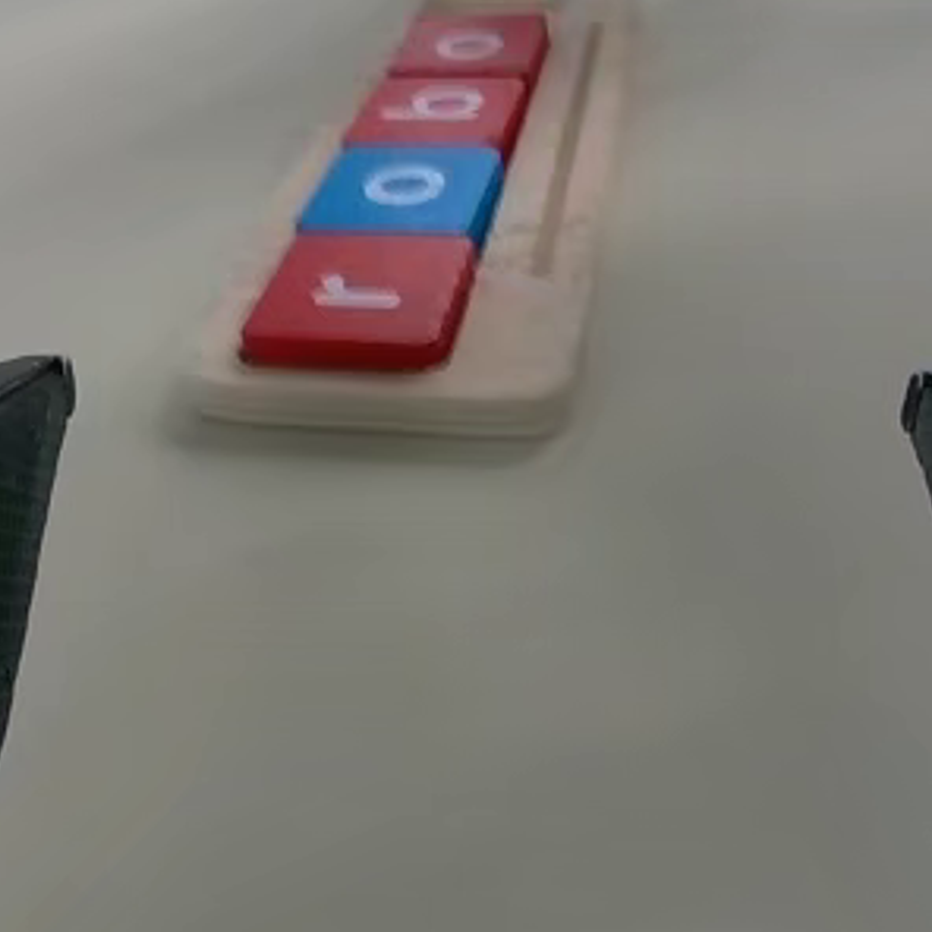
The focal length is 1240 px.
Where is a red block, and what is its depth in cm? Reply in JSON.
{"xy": [448, 42], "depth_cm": 25.5}
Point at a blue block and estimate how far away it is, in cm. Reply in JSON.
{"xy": [379, 190], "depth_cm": 20.3}
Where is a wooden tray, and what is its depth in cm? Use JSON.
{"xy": [505, 385], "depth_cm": 16.4}
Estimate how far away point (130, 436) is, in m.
0.177
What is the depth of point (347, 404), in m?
0.168
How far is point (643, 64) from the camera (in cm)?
25.6
